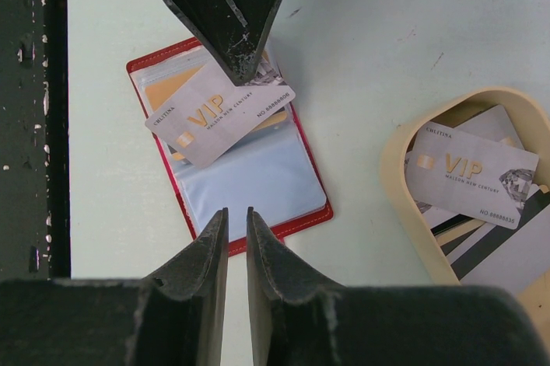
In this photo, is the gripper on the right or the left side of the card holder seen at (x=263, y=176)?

Left

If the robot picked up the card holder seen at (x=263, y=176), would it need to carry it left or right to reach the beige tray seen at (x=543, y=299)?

Right

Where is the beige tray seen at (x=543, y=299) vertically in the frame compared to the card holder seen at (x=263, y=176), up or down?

Down

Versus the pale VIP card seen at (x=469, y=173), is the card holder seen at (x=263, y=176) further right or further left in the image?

Left

